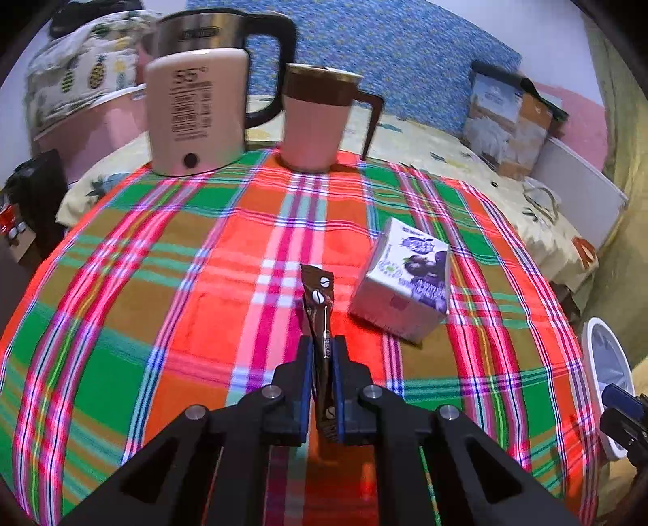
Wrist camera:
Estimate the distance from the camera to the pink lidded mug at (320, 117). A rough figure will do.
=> about 23cm
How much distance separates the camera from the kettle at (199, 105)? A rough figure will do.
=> about 20cm
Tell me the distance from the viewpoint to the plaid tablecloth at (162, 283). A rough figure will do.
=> about 14cm
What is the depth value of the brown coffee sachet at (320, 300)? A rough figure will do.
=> about 13cm
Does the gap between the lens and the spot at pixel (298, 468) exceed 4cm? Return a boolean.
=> true
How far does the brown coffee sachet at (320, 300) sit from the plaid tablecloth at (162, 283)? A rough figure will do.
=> about 11cm
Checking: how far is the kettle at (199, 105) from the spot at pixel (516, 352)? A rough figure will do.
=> about 38cm
